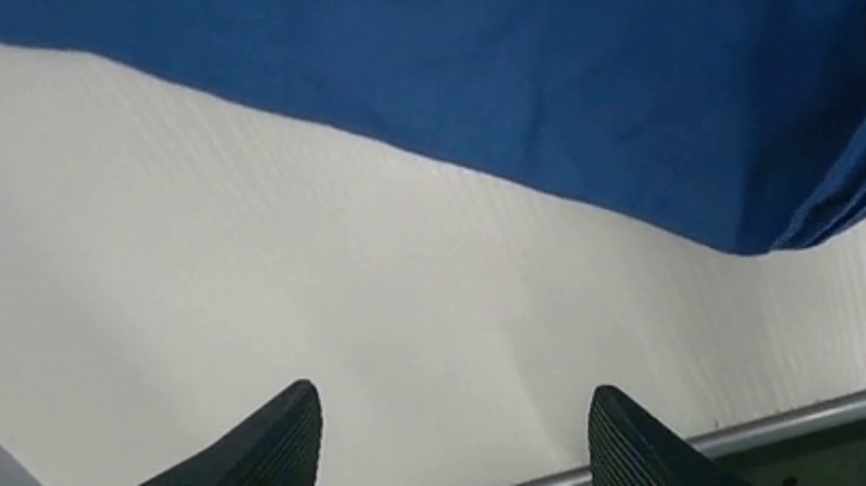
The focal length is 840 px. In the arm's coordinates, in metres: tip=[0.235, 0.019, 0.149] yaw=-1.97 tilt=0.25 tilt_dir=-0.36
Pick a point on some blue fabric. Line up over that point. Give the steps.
Blue fabric: at (708, 3)
Going straight down, the gripper lands at: (462, 102)
Gap right in the picture: about 0.072 m
Gap up in the picture: about 0.030 m
Picture right, in the arm's axes = (cos(yaw), sin(yaw)) = (cos(-1.97), sin(-1.97)) = (-0.389, -0.921)
Picture up, in the arm's axes = (-sin(yaw), cos(yaw)) = (0.921, -0.389)
Move = gap right * picture right + gap up * picture up = 0.072 * (-0.389, -0.921) + 0.030 * (0.921, -0.389) = (0.000, -0.078) m
New position = tip + move = (0.235, 0.019) + (0.000, -0.078) = (0.235, -0.059) m
Distance to move = sqrt(0.000^2 + (-0.078)^2) = 0.078 m
Lined up before the move (within 0.02 m)? 0.078 >= 0.02, so no
